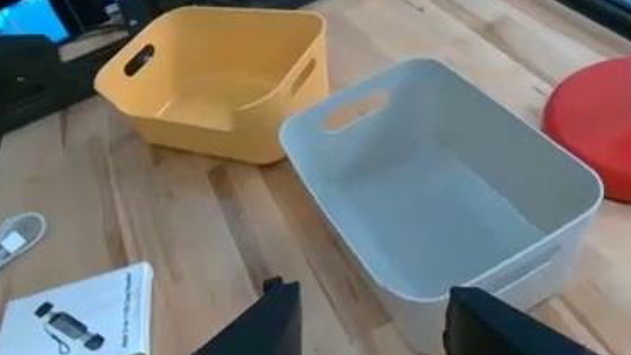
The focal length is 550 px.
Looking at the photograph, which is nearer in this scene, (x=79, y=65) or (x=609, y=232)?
(x=609, y=232)

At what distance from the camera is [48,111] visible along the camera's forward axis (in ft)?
2.180

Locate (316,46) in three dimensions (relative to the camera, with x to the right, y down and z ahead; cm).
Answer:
(0.1, -11.2, 48.4)

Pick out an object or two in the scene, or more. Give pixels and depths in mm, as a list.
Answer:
- grey plastic bin (435, 214): 420 mm

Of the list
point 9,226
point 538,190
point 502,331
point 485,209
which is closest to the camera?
point 502,331

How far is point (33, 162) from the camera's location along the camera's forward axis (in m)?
0.598

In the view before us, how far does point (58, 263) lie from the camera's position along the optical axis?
0.479 meters

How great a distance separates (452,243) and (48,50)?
0.313m

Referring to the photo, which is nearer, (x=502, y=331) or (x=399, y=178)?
(x=502, y=331)

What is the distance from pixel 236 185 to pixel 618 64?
13.34 inches

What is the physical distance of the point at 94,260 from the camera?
0.473m

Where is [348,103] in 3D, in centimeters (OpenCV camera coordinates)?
(2.6, -5.6, 42.6)

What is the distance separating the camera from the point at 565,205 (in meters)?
0.345

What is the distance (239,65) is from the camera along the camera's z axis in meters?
0.598

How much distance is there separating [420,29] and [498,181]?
0.256 m

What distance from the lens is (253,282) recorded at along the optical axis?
41.6 cm

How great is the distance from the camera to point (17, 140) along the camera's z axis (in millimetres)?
637

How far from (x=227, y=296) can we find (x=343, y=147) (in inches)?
5.78
